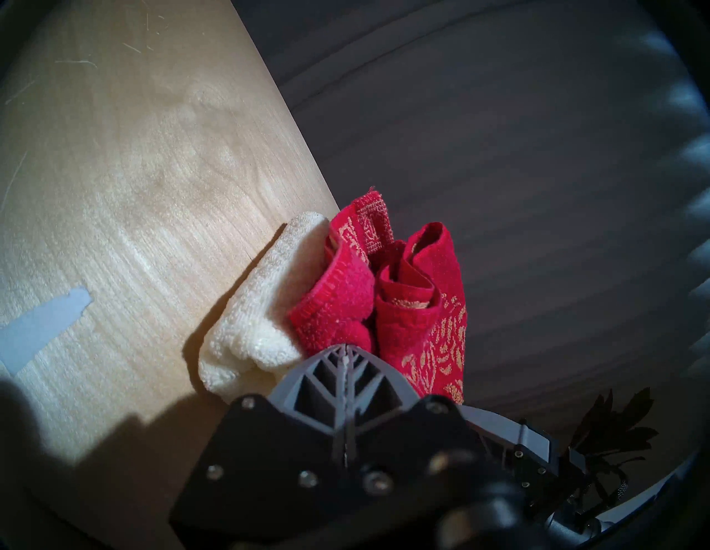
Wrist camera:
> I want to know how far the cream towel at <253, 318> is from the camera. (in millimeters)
119 millimeters
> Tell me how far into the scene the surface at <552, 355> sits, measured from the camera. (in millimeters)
1010 millimeters
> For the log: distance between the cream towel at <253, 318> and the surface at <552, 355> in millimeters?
1292 millimeters
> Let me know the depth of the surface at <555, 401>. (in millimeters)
1102 millimeters
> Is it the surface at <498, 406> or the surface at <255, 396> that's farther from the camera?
the surface at <498, 406>
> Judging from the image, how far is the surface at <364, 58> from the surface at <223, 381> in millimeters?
918 millimeters
